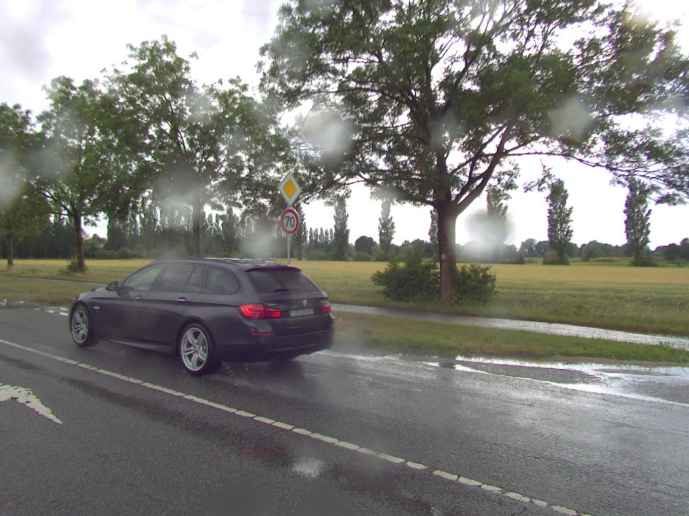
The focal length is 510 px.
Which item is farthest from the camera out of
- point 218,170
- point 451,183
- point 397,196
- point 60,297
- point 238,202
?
point 238,202

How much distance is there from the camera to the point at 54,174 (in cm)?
2877

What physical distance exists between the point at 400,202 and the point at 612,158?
6563 millimetres

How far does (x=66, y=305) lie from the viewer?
15657 mm

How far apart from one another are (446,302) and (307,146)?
764 centimetres

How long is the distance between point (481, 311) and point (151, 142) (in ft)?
72.3

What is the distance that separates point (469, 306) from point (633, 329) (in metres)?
4.64

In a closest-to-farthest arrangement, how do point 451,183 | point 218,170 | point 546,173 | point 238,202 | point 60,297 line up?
point 451,183 < point 60,297 < point 546,173 < point 218,170 < point 238,202

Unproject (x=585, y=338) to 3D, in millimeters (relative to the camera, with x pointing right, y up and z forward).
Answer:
(4614, -1503, 10185)

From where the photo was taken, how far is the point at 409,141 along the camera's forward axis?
16857 millimetres

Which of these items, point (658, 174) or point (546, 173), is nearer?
point (658, 174)

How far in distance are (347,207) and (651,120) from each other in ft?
45.4

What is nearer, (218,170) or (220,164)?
(218,170)

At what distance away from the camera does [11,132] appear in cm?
2841

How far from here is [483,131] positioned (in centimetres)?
1399

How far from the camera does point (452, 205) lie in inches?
667

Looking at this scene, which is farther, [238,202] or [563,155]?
[238,202]

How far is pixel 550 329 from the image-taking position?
1238cm

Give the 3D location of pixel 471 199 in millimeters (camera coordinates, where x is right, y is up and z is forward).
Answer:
(4255, 1921, 17494)

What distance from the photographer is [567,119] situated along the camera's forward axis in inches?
460

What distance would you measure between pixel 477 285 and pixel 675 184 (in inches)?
240

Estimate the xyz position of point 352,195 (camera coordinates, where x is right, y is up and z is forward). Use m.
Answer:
(0.35, 2.85, 23.57)

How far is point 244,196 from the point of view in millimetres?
25515
